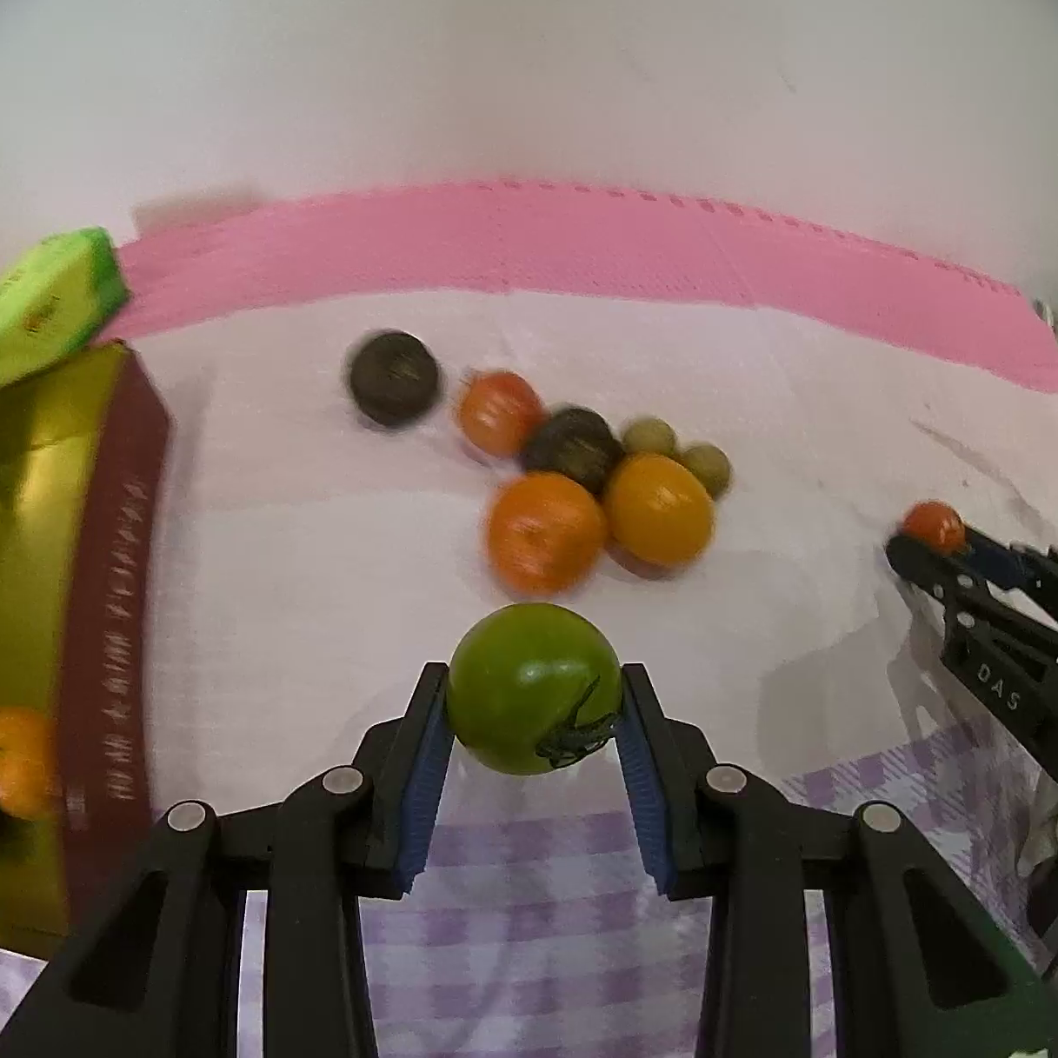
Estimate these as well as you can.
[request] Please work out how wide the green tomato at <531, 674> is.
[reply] Roughly 35 millimetres
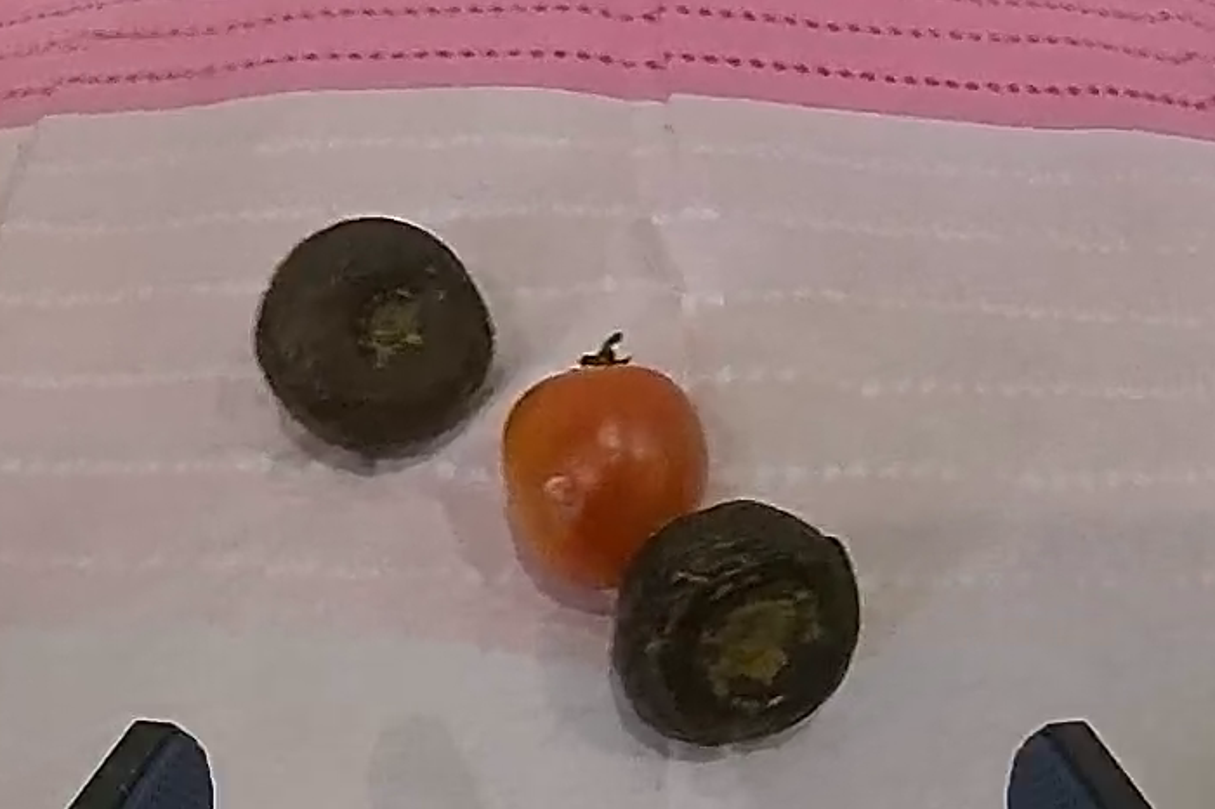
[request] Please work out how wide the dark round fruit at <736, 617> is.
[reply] Roughly 34 millimetres
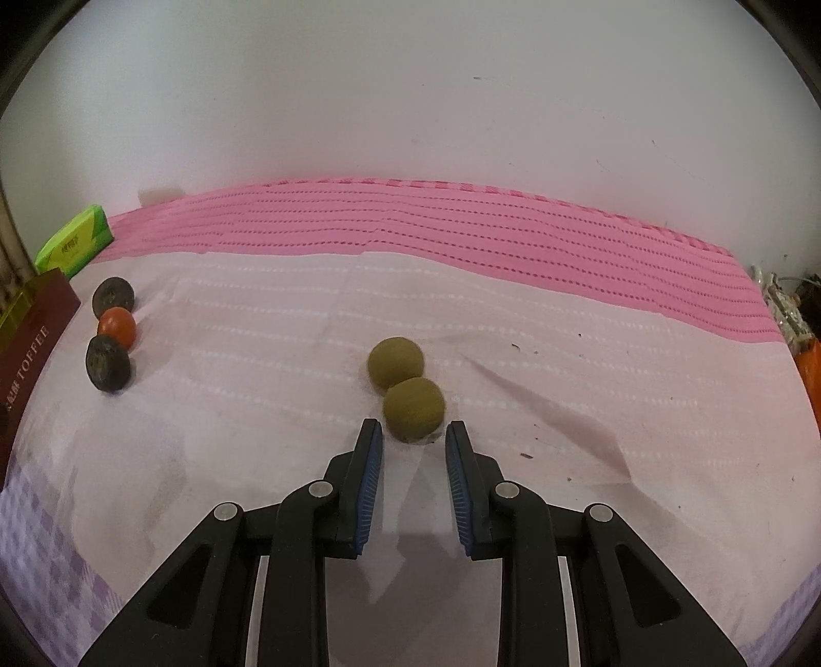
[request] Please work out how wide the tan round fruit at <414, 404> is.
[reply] Roughly 25 millimetres
